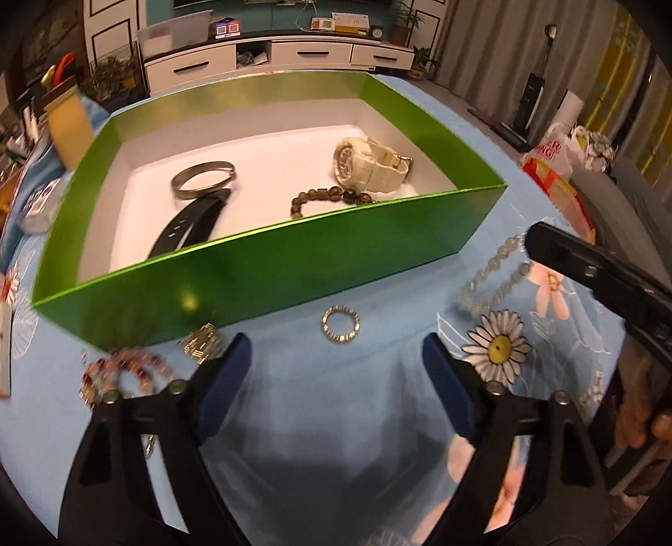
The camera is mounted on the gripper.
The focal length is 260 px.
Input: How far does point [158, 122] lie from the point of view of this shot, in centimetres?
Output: It's roughly 17.8 centimetres from the lens.
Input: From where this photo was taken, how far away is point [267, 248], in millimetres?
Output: I'd estimate 97 millimetres.
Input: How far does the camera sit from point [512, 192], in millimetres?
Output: I'd estimate 267 millimetres.
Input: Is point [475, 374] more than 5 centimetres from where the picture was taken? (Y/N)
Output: Y
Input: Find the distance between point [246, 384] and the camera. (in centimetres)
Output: 12.3 centimetres, roughly.
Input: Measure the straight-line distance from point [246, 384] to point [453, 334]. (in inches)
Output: About 5.2 inches, straight-line.
